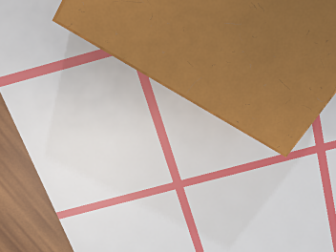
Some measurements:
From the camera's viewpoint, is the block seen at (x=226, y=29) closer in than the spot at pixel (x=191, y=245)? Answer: yes
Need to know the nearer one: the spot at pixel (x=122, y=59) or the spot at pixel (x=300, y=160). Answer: the spot at pixel (x=122, y=59)
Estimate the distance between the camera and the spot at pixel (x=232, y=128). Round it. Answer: roughly 6 in
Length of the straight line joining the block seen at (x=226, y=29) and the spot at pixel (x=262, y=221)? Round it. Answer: roughly 3 in
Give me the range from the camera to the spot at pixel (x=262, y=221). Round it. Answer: roughly 6 in
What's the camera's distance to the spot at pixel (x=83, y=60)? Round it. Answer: roughly 6 in
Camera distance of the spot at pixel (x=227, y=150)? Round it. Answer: roughly 6 in
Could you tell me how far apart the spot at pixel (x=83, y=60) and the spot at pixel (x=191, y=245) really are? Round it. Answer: roughly 3 in
